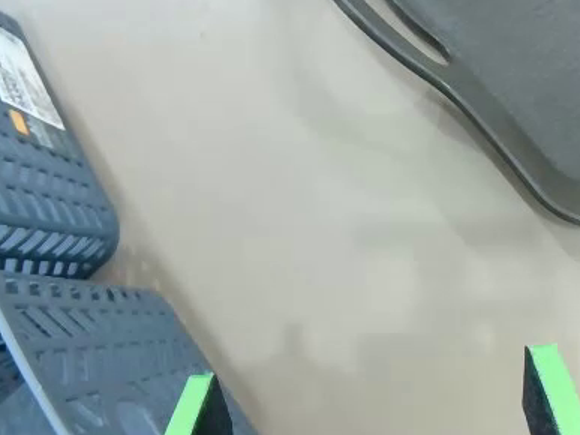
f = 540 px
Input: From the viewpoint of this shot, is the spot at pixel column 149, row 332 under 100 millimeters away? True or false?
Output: false
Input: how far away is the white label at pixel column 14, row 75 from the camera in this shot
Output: The distance between the lens and the white label at pixel column 14, row 75 is 267 millimeters.
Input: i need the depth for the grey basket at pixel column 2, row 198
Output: Seen from the camera, the grey basket at pixel column 2, row 198 lies at a depth of 194 millimeters.
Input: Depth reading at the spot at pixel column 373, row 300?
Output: Looking through the camera, the spot at pixel column 373, row 300 is about 244 millimeters away.
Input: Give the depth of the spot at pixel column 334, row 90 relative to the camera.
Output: The distance from the camera to the spot at pixel column 334, row 90 is 258 millimeters.
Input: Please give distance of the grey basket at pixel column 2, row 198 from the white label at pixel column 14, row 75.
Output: The Euclidean distance from the grey basket at pixel column 2, row 198 to the white label at pixel column 14, row 75 measures 108 millimeters.
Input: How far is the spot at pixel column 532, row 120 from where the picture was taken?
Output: The distance between the camera and the spot at pixel column 532, row 120 comes out to 226 millimeters.
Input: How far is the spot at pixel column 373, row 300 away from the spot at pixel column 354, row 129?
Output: Between the spot at pixel column 373, row 300 and the spot at pixel column 354, row 129, the distance is 80 millimeters.
